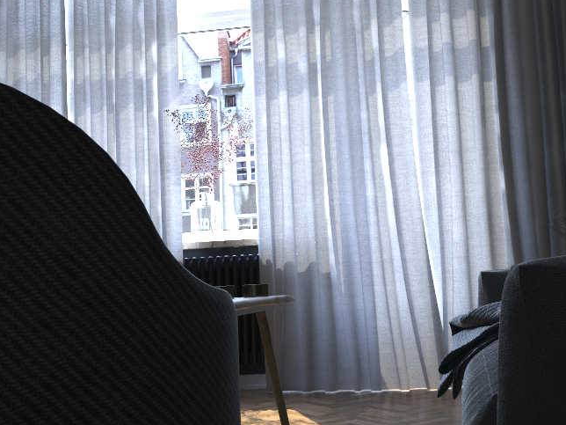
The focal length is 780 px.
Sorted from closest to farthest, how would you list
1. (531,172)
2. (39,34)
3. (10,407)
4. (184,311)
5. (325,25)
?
1. (10,407)
2. (184,311)
3. (531,172)
4. (325,25)
5. (39,34)

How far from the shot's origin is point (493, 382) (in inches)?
58.8

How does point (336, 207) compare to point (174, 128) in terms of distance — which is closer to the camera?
point (336, 207)

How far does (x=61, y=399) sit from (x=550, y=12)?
147 inches

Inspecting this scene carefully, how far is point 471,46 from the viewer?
13.4ft

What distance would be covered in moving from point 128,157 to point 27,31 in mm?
1006

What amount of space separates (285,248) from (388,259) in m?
0.58

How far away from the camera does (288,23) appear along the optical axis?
14.1 ft

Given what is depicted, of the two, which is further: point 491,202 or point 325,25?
point 325,25

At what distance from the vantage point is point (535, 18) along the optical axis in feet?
13.2

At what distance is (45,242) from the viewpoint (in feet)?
2.71

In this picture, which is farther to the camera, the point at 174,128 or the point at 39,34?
the point at 39,34

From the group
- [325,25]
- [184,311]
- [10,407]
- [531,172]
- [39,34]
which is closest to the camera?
[10,407]

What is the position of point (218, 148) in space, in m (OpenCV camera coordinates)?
(-0.39, -0.39, 4.79)

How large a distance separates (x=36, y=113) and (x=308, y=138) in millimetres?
3483

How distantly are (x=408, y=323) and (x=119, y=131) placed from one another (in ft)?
6.34

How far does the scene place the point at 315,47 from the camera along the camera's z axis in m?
4.26

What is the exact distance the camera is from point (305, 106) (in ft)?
14.1

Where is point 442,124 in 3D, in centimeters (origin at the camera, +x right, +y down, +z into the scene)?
(84, -46, 405)

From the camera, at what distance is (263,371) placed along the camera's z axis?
4401 mm

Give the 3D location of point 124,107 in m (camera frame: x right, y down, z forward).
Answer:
(-0.89, -0.59, 4.50)

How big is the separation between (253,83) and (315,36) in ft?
1.42

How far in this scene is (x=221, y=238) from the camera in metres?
4.58
